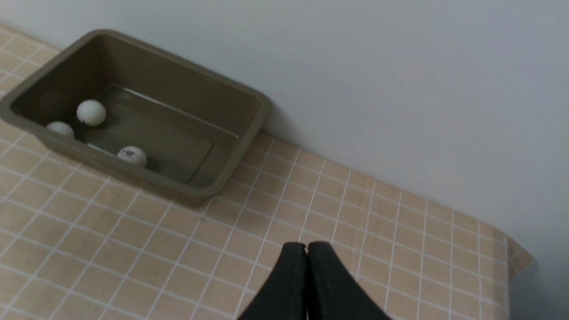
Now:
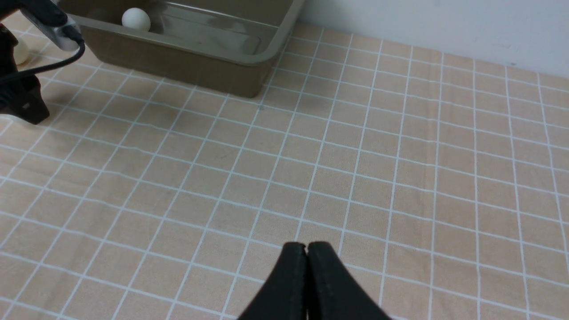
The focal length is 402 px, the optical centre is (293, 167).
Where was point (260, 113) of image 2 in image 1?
[201, 225]
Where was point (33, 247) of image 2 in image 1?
out of view
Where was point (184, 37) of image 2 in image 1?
[139, 131]
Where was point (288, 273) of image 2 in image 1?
on the gripper
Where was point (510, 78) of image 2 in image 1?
[429, 212]
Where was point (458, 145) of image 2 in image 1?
[374, 279]
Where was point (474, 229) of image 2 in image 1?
out of view
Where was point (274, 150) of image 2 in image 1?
[208, 269]
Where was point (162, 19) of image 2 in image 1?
[117, 109]
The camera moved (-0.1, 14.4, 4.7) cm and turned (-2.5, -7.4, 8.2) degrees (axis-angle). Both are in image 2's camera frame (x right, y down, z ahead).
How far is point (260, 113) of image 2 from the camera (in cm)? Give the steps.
Same point in image 1: (201, 225)
Lens distortion: small
With the camera's turn undone = (201, 225) rotated by (2.5, 7.4, -8.2) degrees = (262, 215)
Shift in y = 215 - 113 = 102 px
Pixels from centre = 215 - 167 = 48 px
Depth = (focal length * move down - pixels from centre * move ahead) / shift = (402 * 14.4 - 48 * 4.7) / 102 = (5788.8 - 225.6) / 102 = 5563.2 / 102 = 54.5 cm
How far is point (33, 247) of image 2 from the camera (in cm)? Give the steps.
Same point in image 1: out of view, so can't triangulate
Depth by eye ~ 41.4 cm
